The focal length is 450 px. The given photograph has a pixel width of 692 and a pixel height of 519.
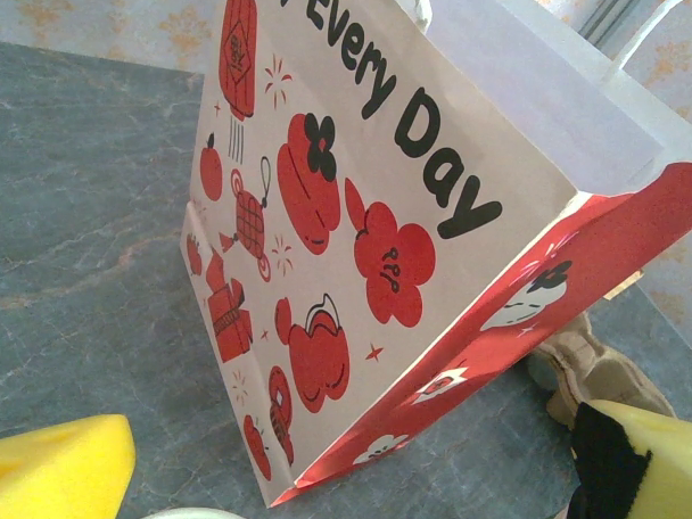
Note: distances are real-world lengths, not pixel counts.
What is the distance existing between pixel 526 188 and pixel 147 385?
0.27 metres

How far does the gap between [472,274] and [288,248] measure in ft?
0.37

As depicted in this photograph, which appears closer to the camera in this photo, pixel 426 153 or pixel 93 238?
pixel 426 153

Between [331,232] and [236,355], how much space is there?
15.6cm

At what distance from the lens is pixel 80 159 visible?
38.2 cm

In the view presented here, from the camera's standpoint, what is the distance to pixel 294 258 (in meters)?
0.21

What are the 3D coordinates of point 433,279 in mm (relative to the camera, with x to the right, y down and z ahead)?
(24, 6, 125)

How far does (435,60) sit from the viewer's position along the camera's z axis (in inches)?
4.36

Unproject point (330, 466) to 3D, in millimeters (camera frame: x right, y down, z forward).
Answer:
(-8, 107, 230)

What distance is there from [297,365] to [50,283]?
0.20 m

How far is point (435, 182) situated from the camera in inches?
4.66

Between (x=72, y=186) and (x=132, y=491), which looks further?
(x=72, y=186)

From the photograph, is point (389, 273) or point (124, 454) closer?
point (124, 454)

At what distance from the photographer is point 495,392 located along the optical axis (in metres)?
0.40

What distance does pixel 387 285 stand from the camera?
5.67 inches

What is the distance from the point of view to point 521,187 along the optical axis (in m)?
0.10

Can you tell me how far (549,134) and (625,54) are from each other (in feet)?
0.13

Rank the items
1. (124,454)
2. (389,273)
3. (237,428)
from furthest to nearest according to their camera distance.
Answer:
1. (237,428)
2. (389,273)
3. (124,454)

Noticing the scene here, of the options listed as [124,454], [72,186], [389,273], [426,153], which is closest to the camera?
[124,454]

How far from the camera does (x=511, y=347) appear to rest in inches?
8.26

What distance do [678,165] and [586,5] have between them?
76.2cm

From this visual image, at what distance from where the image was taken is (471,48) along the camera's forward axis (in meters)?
0.23

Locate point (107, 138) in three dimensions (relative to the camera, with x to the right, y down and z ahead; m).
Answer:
(-0.220, -0.112, 0.410)
